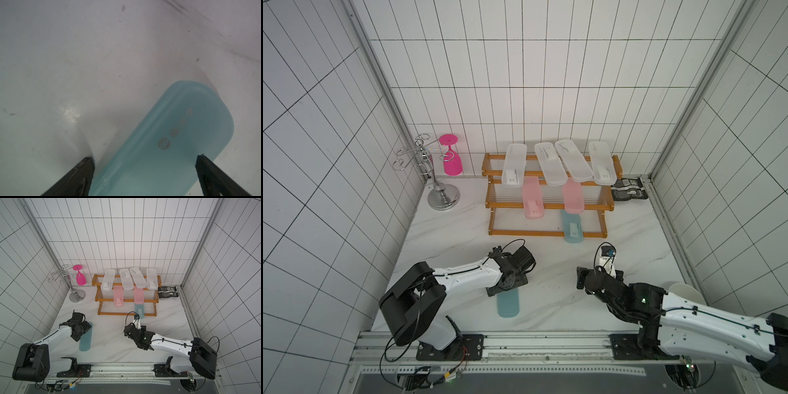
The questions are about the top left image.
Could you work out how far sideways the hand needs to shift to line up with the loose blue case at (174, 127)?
right by 0.032 m

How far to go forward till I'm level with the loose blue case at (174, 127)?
about 0.018 m

